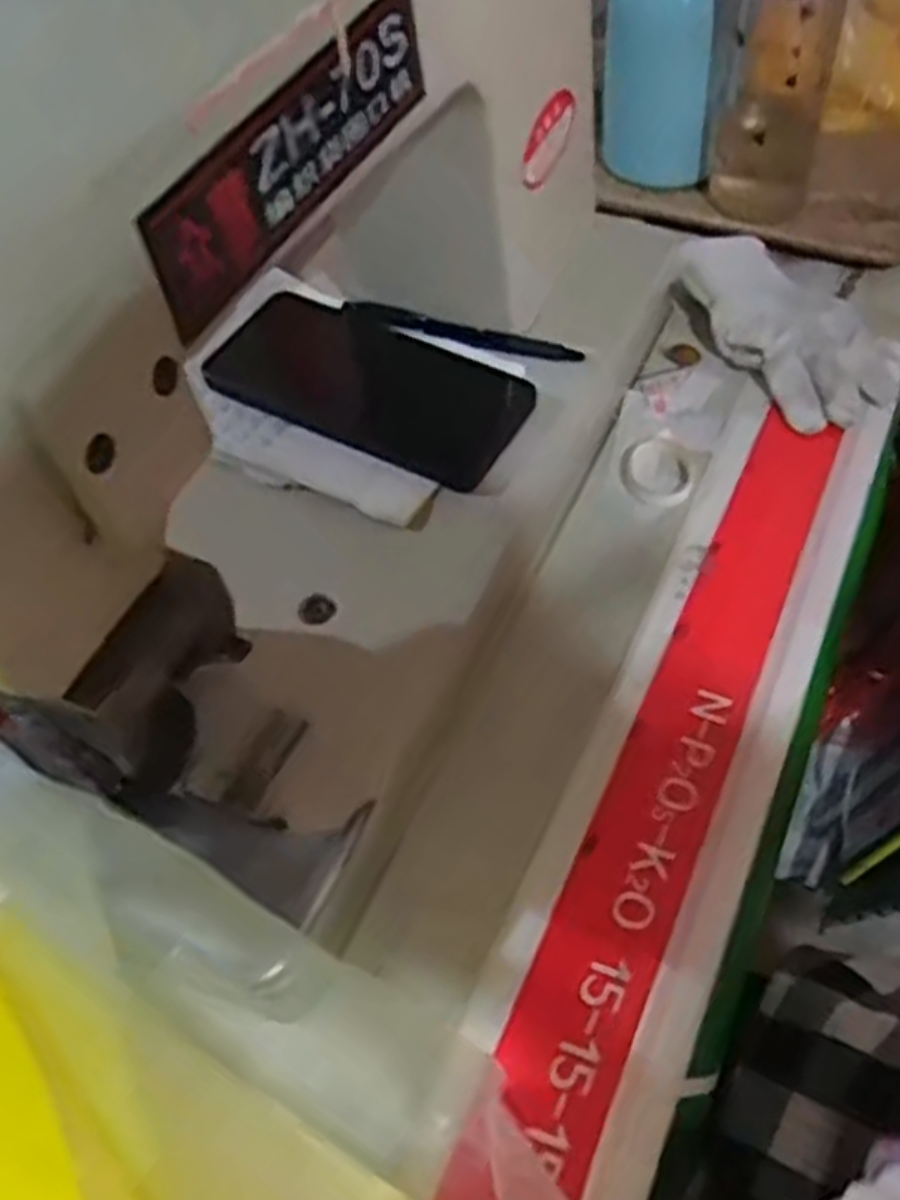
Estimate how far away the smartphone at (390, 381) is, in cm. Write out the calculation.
Edge pixels: (234, 330), (511, 443)
Real span parallel to the image plane ≈ 15.9 cm
Span in pixels = sqrt((511 - 234)^2 + (443 - 330)^2) = 299 px
Focal length ≈ 1030 px
Depth = focal length * real span / span in pixels = 1030 * 15.9 / 299 = 54.8 cm
